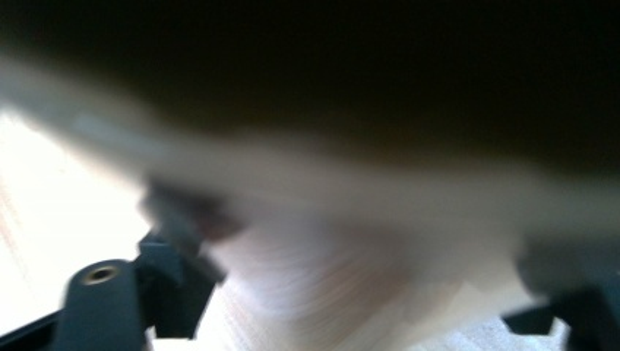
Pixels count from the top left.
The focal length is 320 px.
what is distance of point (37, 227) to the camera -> Point (37, 227) is at a depth of 0.176 m.
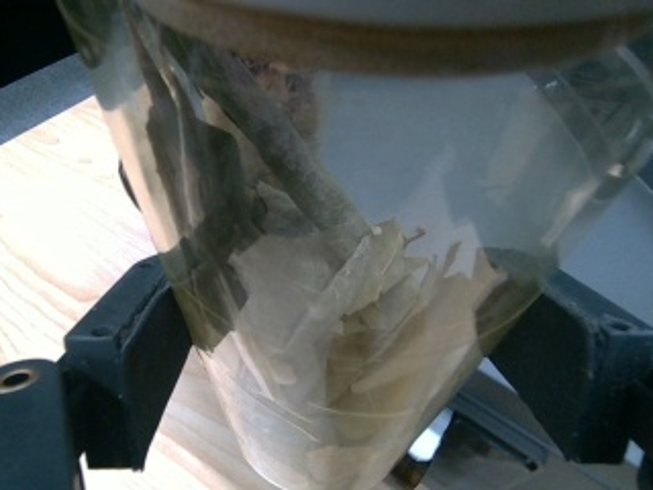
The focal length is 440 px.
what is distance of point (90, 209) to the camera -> Point (90, 209) is at a depth of 0.387 m.
